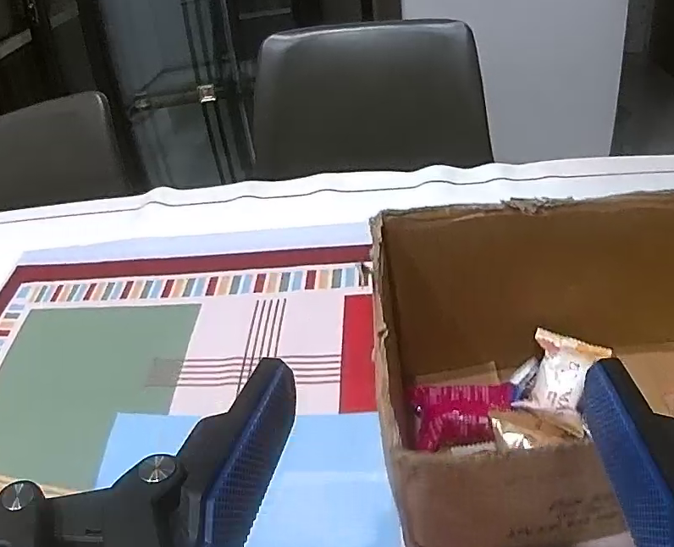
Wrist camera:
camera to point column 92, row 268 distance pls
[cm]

55.0 centimeters

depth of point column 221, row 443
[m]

0.090 meters

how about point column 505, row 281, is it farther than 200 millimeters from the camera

yes

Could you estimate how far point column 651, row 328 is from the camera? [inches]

12.8 inches

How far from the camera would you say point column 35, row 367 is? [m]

0.441 meters

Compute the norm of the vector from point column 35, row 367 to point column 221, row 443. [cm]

45.1 centimeters

